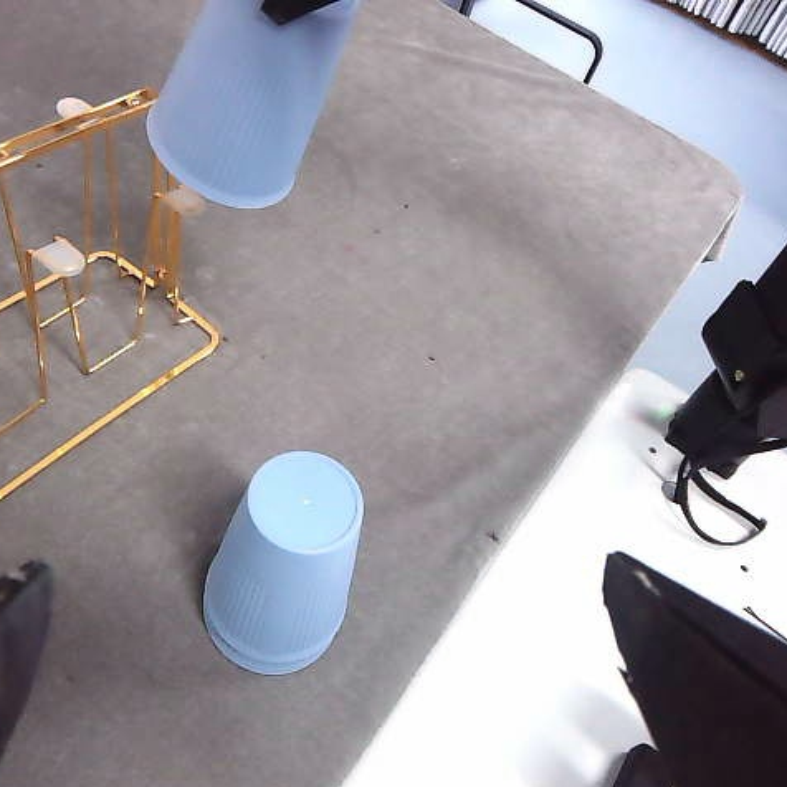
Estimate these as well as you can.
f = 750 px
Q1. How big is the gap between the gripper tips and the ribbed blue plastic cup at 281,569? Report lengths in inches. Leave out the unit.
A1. 9.4

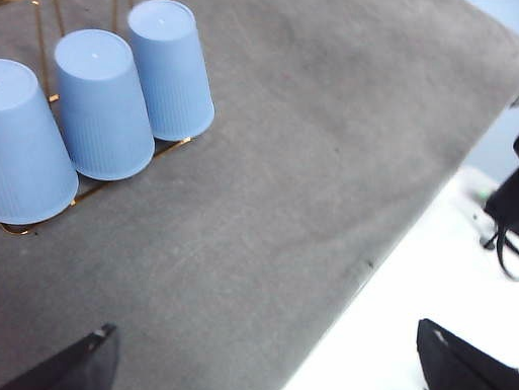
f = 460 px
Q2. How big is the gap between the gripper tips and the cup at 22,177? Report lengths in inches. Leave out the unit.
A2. 11.7

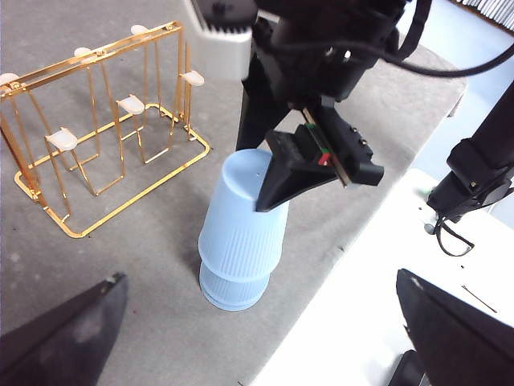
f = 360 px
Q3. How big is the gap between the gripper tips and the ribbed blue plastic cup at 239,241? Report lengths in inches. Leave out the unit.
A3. 7.7

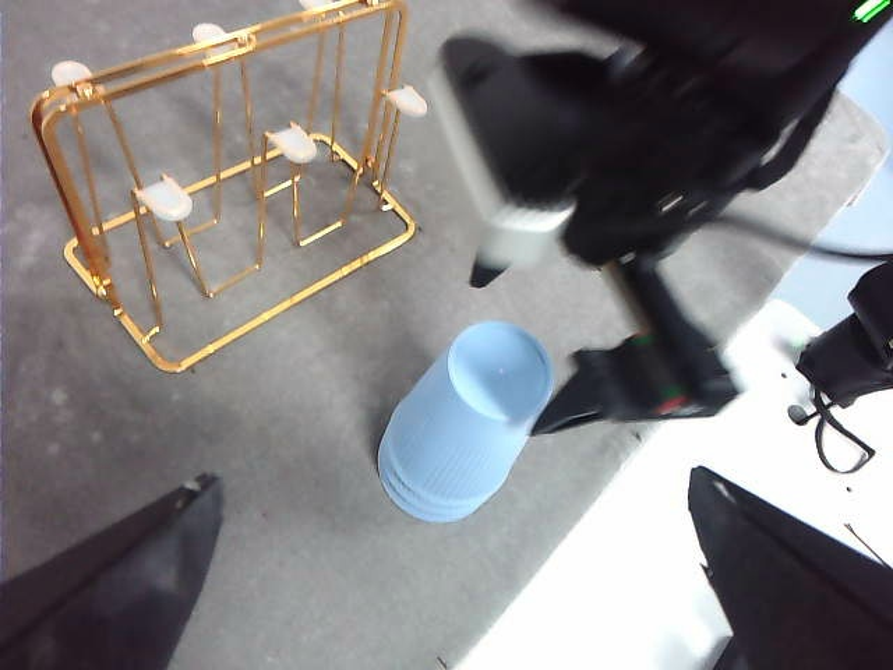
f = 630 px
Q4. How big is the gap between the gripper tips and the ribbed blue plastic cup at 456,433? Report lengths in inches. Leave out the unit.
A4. 8.1

